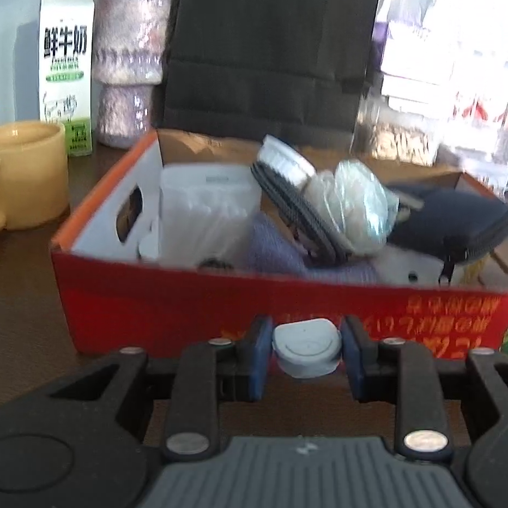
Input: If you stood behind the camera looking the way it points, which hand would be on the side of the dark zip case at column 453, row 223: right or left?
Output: right
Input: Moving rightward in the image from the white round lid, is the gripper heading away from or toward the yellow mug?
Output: away from
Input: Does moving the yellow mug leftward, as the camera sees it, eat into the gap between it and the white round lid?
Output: no
